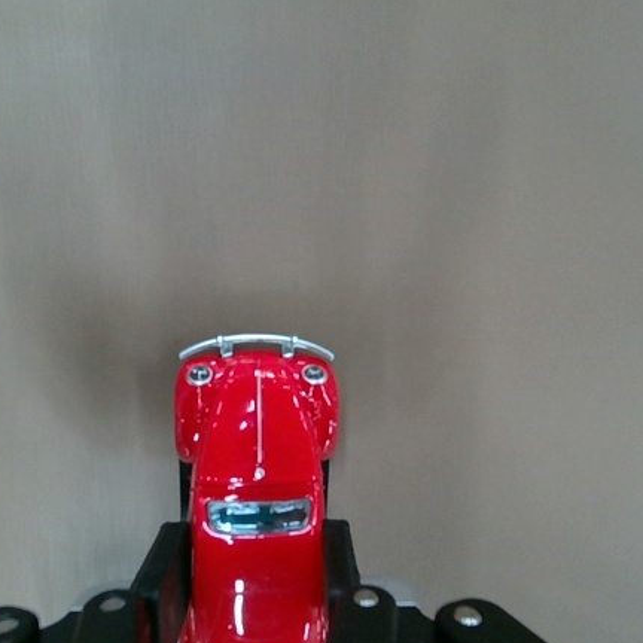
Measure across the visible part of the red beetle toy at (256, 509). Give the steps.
Real size: about 3.5 cm
Edges: (188, 509), (325, 509)
Size in the image = 325 - 188 = 137 px
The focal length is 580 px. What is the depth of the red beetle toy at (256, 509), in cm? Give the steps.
Distance from the camera = focal length * real size / size in the image = 580 * 3.5 / 137 = 14.8 cm
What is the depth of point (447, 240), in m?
0.169
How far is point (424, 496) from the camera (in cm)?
18.3
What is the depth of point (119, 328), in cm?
15.8
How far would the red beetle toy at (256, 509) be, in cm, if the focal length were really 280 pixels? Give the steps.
Distance from the camera = focal length * real size / size in the image = 280 * 3.5 / 137 = 7.2 cm
